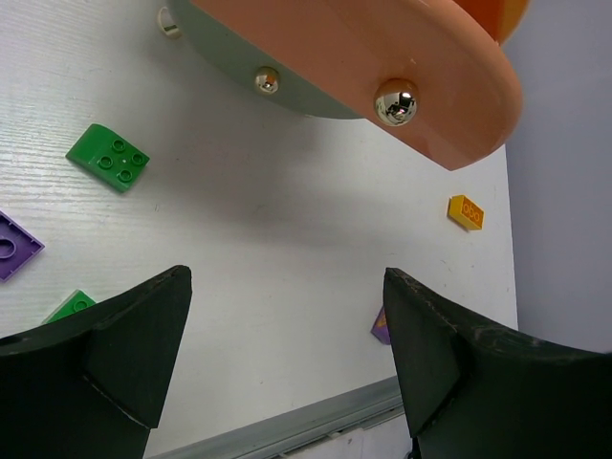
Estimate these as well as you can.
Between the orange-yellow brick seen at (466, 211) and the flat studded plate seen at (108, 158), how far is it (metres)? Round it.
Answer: 0.49
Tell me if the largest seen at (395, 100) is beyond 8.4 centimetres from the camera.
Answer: Yes.
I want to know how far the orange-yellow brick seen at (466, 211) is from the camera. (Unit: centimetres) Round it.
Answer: 57
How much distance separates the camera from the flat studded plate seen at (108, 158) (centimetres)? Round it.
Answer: 28
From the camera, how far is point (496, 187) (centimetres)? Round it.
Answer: 67
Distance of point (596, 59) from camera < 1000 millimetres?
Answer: Yes.
